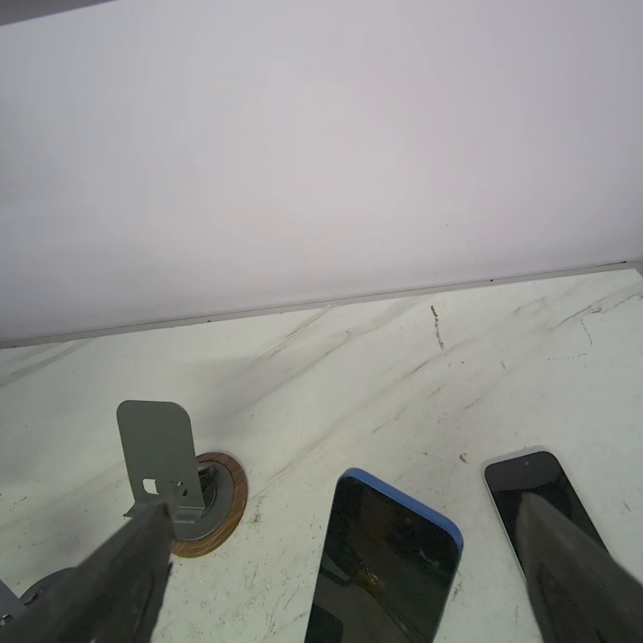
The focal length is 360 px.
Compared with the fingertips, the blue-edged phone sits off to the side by 25 millimetres to the right.
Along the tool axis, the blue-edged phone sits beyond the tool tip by 57 millimetres.
